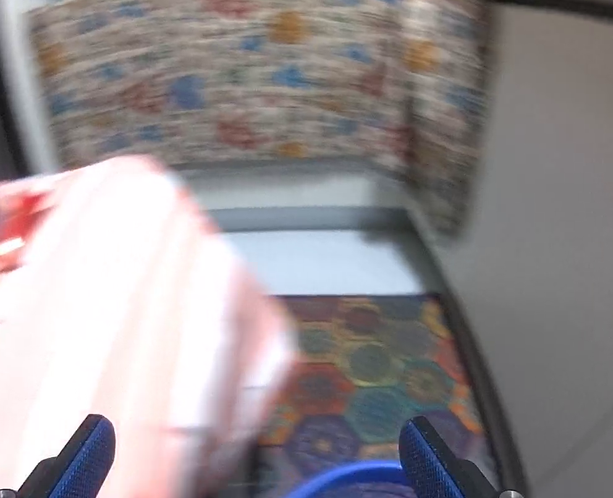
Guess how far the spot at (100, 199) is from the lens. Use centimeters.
36.5
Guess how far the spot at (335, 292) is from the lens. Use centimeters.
94.1
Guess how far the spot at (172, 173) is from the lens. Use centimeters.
98.6
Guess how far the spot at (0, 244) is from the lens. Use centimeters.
27.3
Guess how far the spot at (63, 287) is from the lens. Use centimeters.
24.7
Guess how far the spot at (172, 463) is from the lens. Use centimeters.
14.8
